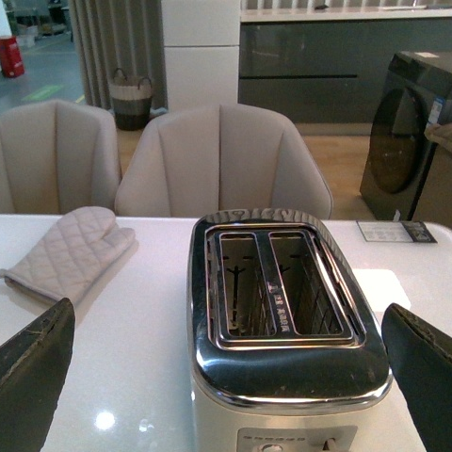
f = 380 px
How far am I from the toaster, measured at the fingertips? approx 0.188 m
